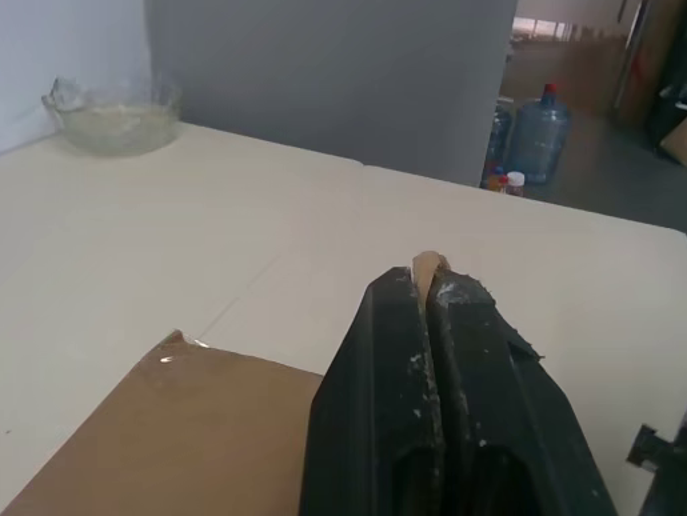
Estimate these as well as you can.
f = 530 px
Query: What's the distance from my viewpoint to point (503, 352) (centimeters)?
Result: I'd estimate 6.6 cm.
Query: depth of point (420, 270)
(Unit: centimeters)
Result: Depth: 9.1 cm.
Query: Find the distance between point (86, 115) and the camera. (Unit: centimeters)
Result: 61.9 cm.
